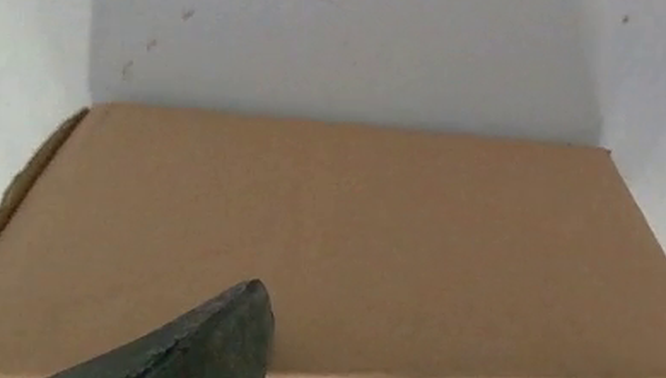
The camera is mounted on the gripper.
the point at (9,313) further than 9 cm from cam Yes
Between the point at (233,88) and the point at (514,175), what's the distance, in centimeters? Roughly 10 cm
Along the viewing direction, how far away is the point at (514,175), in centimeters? Roughly 24 cm
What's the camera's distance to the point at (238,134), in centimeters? Roughly 24 cm
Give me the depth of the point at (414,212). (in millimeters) Roughly 211 mm
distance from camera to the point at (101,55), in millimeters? Roughly 249 mm
